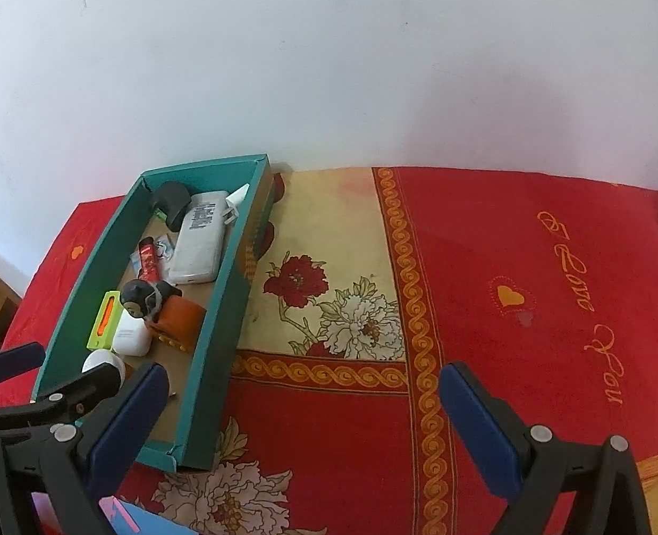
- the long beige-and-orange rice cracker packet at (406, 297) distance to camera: Not in the image.
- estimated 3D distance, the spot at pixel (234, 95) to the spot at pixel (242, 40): 7.0 cm.
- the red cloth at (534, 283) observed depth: 26.9 cm.
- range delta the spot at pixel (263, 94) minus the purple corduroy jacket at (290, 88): Not in the image.
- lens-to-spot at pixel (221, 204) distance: 36.2 cm.
